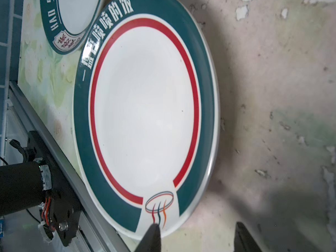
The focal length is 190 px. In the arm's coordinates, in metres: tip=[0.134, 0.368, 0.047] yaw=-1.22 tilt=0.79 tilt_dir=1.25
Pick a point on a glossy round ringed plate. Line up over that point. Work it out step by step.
Glossy round ringed plate: at (145, 107)
Spot straight below the gripper: (192, 232)
Offset right in the image ≈ -0.072 m
Offset up in the image ≈ 0.064 m
Image right, in the arm's axes = (cos(yaw), sin(yaw)) = (cos(-1.22), sin(-1.22)) = (0.344, -0.939)
Image up, in the arm's axes = (-sin(yaw), cos(yaw)) = (0.939, 0.344)
Move = offset right × image right + offset up × image up = -0.072 × (0.344, -0.939) + 0.064 × (0.939, 0.344) = (0.035, 0.090) m
New position = tip + move = (0.134, 0.368) + (0.035, 0.090) = (0.169, 0.458) m
Distance to move = √(0.035² + 0.090²) = 0.097 m
Lined up before the move (within 0.02 m)? 0.097 ≥ 0.02, so no
